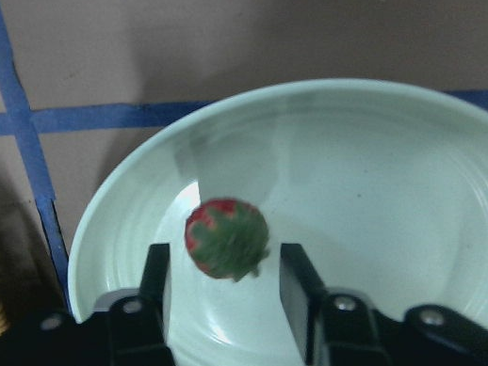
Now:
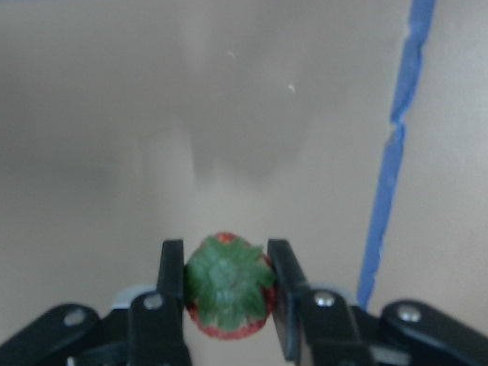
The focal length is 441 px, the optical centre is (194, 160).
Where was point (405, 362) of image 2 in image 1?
on the gripper
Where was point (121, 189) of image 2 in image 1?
out of view
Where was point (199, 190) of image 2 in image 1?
out of view
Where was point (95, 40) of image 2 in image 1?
out of view
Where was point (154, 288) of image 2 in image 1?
on the gripper
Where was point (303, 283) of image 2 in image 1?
on the gripper
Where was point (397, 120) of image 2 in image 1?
out of view
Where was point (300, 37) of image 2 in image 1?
out of view
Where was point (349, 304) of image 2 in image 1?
on the gripper
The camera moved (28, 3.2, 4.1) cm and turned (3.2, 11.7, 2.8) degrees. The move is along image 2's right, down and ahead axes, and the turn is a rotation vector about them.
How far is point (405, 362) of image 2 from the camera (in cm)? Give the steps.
In image 1: it moves with the camera, so can't triangulate
Estimated depth ≈ 9.9 cm
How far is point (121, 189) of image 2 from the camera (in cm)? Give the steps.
In image 1: out of view, so can't triangulate
Estimated depth ≈ 18.7 cm
